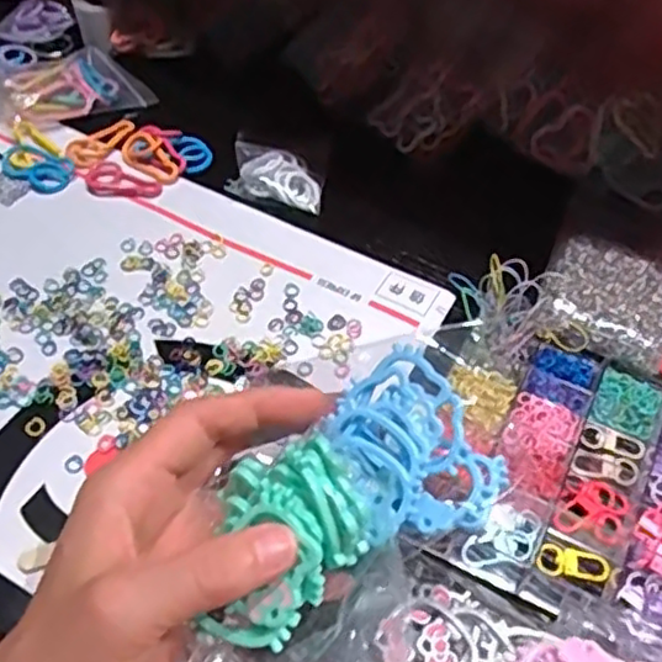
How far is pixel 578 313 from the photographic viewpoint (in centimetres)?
41.0

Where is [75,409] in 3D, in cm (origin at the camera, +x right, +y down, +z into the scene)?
(-12.4, 3.8, 37.3)

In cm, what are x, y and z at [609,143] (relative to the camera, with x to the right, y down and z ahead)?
(17.1, -11.5, 47.5)

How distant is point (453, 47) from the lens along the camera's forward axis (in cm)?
51.3

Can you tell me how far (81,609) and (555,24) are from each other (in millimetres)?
433

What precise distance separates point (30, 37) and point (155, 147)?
0.547ft

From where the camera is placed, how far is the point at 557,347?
401mm

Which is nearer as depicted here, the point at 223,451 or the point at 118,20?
the point at 223,451

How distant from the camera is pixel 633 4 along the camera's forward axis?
1.555 ft

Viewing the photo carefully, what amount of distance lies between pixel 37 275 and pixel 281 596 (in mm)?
248

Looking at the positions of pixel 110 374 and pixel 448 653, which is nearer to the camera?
pixel 448 653

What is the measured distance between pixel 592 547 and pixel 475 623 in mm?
67

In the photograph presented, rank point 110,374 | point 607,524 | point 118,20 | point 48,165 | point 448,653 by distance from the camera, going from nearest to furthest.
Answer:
1. point 448,653
2. point 607,524
3. point 110,374
4. point 48,165
5. point 118,20

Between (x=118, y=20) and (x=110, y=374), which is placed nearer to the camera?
(x=110, y=374)

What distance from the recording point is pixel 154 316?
0.412 meters

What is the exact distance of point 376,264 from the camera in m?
0.430

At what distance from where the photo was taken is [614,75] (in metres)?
0.484

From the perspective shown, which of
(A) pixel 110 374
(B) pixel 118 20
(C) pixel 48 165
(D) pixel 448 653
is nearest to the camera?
(D) pixel 448 653

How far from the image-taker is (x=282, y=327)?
409 mm

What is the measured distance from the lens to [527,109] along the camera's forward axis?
0.494m

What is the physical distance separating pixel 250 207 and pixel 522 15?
21.6cm

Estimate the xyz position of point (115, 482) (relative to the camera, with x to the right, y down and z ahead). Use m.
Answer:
(-0.077, 0.054, 0.273)

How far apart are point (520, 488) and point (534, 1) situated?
0.315 metres
